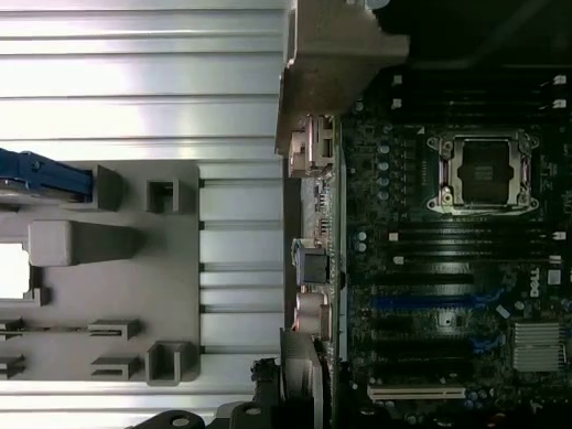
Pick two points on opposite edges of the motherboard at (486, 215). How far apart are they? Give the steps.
True size ≈ 30.5 cm
Opposite edges: (486, 73), (486, 408)
Size in pixels = 408 - 73 = 335 px
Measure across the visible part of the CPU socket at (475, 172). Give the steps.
True size ≈ 8.3 cm
Opposite edges: (439, 172), (530, 172)
Size in pixels = 530 - 439 = 91 px
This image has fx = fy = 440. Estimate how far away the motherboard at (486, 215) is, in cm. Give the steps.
Depth = focal length · true size / size in pixels = 440 · 30.5 / 335 = 40.1 cm
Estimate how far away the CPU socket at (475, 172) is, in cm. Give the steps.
Depth = focal length · true size / size in pixels = 440 · 8.3 / 91 = 40.1 cm
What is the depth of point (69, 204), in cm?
36.9
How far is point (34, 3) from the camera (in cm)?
40.6
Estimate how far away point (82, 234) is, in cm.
28.8
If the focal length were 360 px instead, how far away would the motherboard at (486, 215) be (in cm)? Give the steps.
Depth = focal length · true size / size in pixels = 360 · 30.5 / 335 = 32.8 cm
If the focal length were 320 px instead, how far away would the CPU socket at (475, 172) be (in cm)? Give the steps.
Depth = focal length · true size / size in pixels = 320 · 8.3 / 91 = 29.2 cm
